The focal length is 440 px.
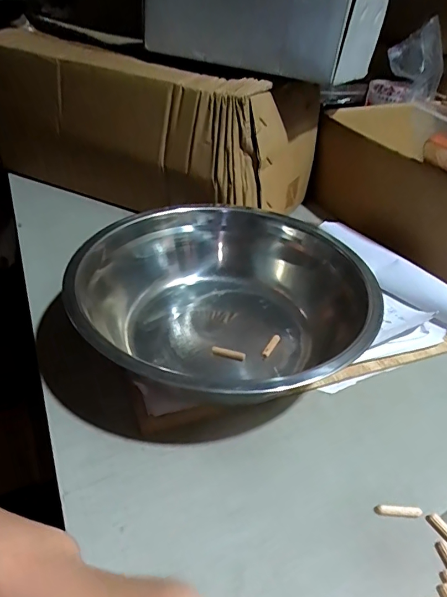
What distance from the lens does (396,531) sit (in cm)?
28.3

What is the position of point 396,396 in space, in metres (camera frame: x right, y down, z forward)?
(0.147, 0.083, 0.371)

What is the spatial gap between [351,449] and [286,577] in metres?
0.102

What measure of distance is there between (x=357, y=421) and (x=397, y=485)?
54 millimetres

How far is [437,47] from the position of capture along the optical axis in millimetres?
641

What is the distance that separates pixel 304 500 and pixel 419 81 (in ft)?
2.065

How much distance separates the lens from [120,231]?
414mm

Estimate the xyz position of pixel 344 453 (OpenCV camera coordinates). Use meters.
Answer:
(0.089, 0.114, 0.322)

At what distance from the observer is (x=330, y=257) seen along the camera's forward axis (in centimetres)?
36.0

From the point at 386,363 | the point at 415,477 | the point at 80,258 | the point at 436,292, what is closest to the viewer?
the point at 415,477

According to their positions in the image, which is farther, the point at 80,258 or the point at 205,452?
the point at 80,258

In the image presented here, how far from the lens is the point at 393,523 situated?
28.7 centimetres

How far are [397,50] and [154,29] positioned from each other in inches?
15.03

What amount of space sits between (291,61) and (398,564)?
43.6 cm

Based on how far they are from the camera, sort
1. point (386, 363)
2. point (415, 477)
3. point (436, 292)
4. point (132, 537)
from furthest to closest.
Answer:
point (436, 292) > point (386, 363) > point (415, 477) > point (132, 537)

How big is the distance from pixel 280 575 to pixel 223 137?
1.269ft

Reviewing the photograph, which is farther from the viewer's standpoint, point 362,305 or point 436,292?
point 436,292

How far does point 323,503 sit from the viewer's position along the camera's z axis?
292 millimetres

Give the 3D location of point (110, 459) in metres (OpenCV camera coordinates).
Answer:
(-0.080, 0.115, 0.312)

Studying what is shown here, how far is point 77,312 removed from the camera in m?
0.310

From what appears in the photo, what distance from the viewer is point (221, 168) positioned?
1.545 ft

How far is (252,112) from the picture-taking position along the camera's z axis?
1.456 ft

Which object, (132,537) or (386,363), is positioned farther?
(386,363)
